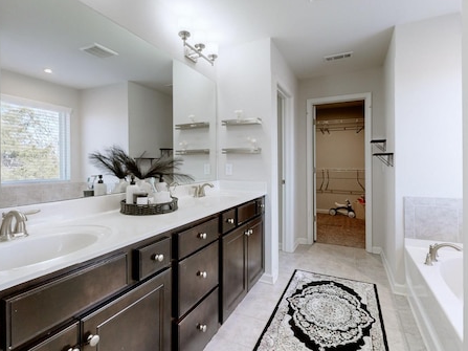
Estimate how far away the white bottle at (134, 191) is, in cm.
156.8
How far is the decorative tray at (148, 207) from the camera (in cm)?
149.8
